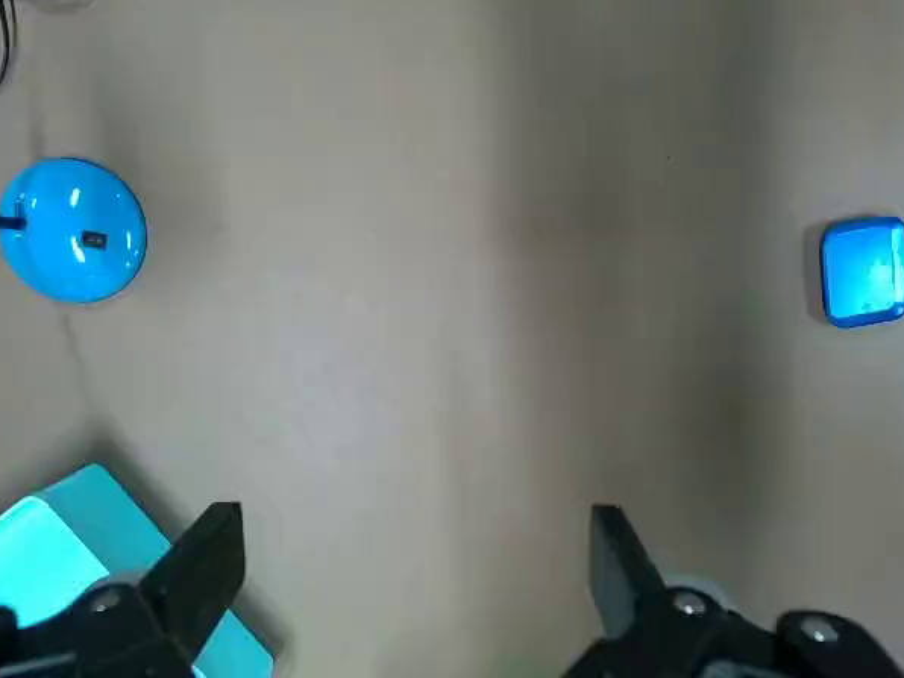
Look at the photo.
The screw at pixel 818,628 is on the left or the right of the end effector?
right

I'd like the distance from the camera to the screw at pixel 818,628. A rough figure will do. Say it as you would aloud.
nine centimetres

